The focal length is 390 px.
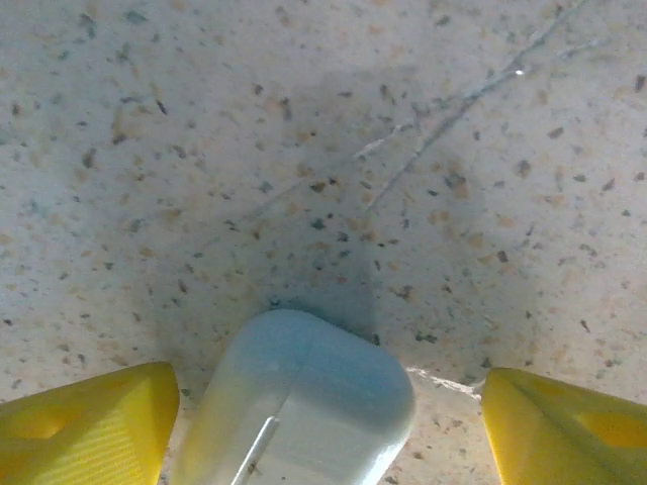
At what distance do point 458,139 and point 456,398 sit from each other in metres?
0.063

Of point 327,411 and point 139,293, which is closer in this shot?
point 327,411

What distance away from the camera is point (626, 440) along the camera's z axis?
6.6cm

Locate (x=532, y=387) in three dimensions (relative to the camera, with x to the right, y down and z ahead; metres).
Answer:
(0.042, 0.029, 0.078)

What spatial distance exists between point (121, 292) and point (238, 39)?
64 mm

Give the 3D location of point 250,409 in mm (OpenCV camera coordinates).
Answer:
(-14, 31, 73)

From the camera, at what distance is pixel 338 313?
0.308 ft

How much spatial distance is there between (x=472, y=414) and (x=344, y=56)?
0.090m

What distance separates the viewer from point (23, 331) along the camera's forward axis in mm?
101

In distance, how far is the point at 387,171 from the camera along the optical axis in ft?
0.276

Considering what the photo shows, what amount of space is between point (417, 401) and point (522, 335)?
3.0 centimetres

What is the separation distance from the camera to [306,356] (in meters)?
0.073

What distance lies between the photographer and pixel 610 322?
0.297 ft

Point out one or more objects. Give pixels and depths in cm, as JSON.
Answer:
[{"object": "pale blue case", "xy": [302, 405], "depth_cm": 7.2}]

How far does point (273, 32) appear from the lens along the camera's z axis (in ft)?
0.256

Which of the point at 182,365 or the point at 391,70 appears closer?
the point at 391,70

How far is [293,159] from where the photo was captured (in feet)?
0.278
